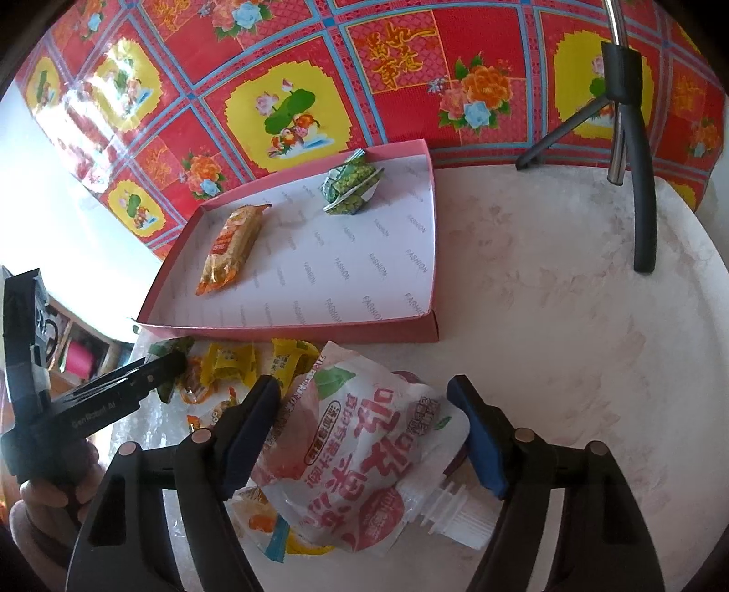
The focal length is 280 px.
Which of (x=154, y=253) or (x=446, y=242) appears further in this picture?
(x=154, y=253)

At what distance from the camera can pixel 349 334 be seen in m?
0.15

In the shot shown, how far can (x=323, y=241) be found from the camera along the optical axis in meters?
0.22

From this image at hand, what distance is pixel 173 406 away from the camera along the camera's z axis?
0.596 feet

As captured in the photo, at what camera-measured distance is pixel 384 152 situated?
22.0 centimetres

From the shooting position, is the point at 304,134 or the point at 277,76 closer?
the point at 277,76

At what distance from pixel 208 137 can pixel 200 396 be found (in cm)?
24.5

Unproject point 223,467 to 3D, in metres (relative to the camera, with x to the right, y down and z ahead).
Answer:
(-0.040, 0.045, 0.061)

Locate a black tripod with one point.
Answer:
(638,182)

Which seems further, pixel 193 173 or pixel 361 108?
pixel 193 173

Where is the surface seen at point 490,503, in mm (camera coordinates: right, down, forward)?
(58, 91, 95)

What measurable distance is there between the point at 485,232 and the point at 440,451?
0.15m

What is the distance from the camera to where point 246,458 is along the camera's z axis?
0.07 m

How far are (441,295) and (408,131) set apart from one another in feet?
0.49

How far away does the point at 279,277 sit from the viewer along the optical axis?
212 millimetres

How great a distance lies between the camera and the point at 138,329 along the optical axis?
32.06 inches

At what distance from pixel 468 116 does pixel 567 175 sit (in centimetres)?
10.3

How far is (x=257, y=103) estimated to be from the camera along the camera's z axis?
7.35 inches

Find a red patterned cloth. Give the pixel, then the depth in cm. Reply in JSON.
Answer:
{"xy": [292, 105], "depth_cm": 19.0}
